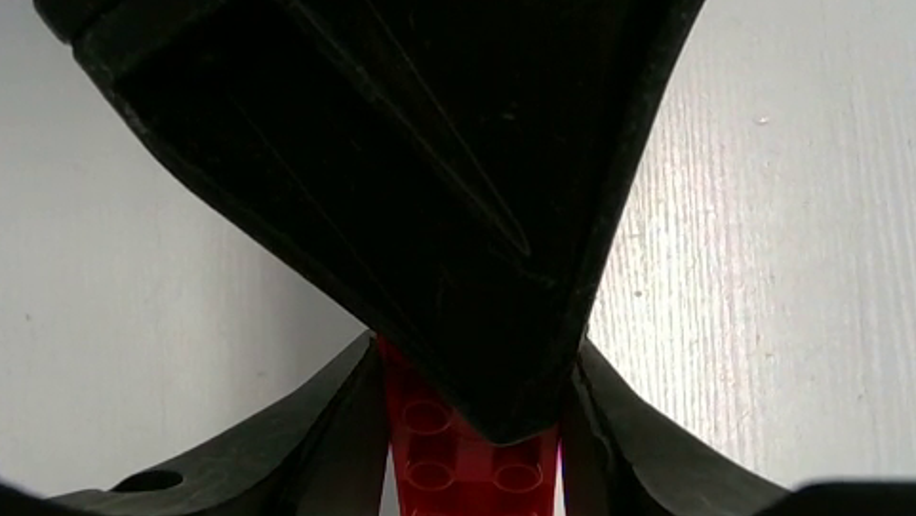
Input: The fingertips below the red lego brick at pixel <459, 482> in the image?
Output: No.
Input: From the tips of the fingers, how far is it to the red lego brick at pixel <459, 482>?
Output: My estimate: 0.027 meters.
